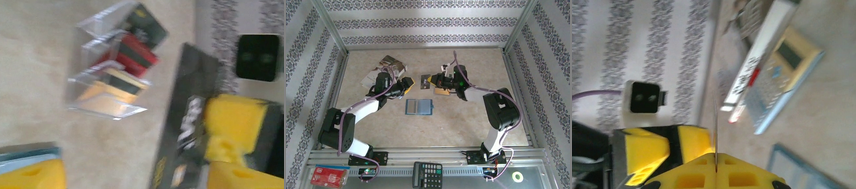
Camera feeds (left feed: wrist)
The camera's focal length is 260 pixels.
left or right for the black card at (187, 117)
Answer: From what I can see, right.
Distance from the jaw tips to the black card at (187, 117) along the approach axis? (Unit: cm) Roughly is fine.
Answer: Still 6cm.
